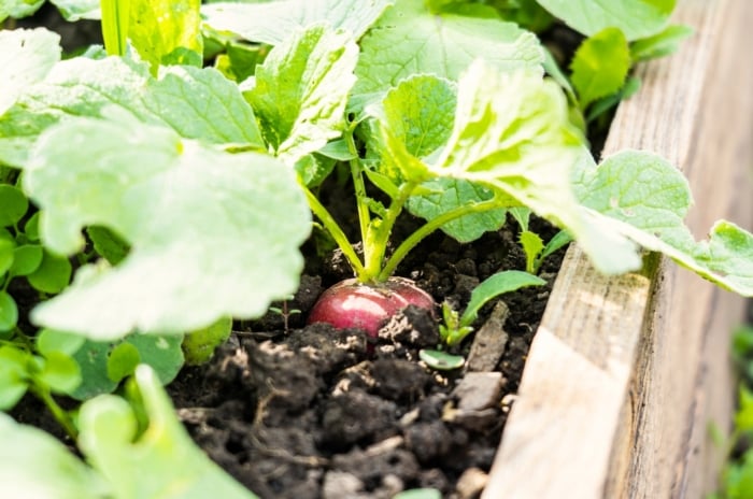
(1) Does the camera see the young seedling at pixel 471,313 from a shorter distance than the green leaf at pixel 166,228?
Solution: no
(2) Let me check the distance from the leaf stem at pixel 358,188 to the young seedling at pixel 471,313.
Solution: 6.1 cm
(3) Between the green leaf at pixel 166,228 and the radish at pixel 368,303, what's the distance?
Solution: 9.0 cm
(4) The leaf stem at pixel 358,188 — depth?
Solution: 44.1 cm
